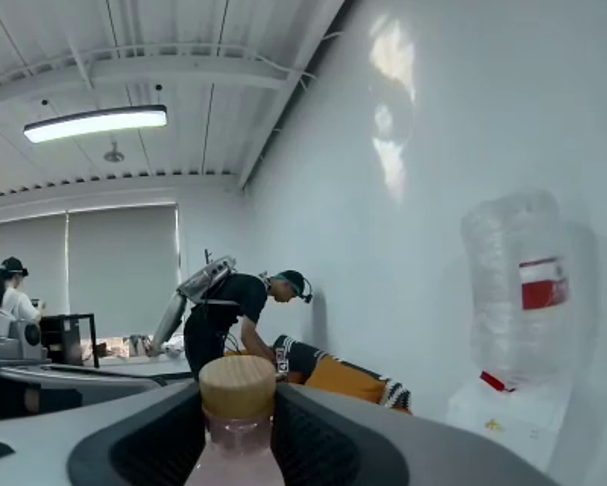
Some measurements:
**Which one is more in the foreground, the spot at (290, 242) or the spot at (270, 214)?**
Checking the spot at (290, 242) against the spot at (270, 214), the one with less depth is the spot at (290, 242).

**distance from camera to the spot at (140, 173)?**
The distance from the camera to the spot at (140, 173) is 2.52 m.

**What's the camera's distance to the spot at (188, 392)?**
The spot at (188, 392) sits 0.07 m from the camera.

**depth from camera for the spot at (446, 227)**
The spot at (446, 227) has a depth from the camera of 0.88 m.

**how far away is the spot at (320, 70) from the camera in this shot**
Along the camera's viewing axis, the spot at (320, 70) is 1.51 m out.

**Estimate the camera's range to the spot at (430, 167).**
The depth of the spot at (430, 167) is 0.93 m.

